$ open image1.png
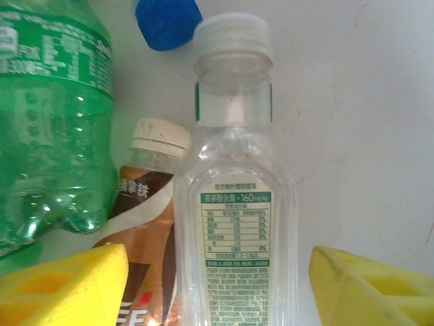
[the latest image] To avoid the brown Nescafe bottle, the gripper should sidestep right.
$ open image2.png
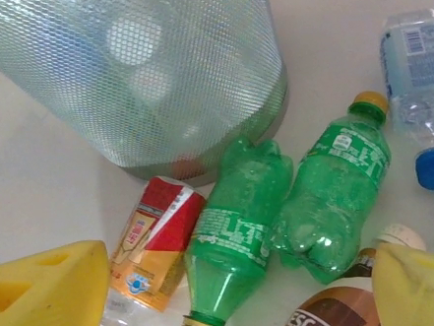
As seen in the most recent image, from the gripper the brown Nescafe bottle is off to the right.
